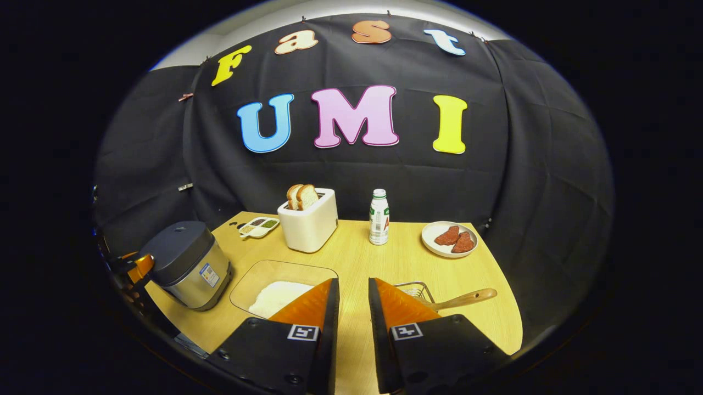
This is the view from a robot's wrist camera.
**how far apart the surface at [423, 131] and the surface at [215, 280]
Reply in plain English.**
About 923 millimeters apart.

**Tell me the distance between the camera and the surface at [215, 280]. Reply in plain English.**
The camera is 280 millimeters from the surface at [215, 280].

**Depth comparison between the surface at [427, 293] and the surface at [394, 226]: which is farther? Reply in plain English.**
The surface at [394, 226] is the farther one.

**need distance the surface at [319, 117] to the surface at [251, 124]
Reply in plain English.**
Around 349 millimeters.

